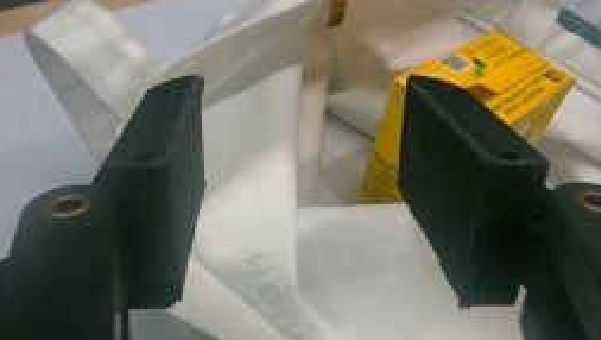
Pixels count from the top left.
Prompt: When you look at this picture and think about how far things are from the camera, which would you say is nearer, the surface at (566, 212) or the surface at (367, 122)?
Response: surface at (566, 212)

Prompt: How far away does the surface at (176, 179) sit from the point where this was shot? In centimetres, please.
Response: 8.4

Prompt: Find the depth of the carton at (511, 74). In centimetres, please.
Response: 19.7

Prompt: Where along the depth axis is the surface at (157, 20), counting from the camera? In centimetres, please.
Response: 38.4

